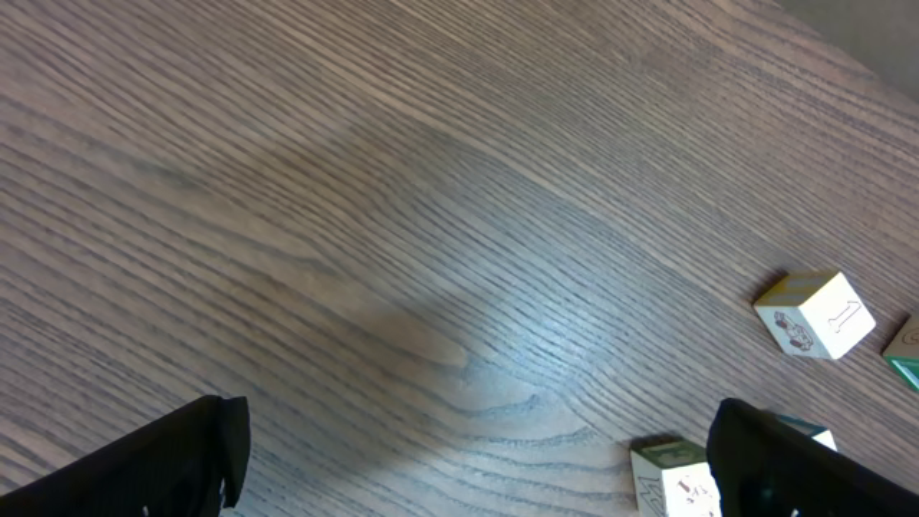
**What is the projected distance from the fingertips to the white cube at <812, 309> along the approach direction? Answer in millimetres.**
110 millimetres.

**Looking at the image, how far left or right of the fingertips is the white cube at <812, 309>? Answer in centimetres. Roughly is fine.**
Right 16 centimetres.

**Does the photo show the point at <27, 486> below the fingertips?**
Yes.

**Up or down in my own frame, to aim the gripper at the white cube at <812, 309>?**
Down.

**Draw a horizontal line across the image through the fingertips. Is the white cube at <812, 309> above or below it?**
Above.

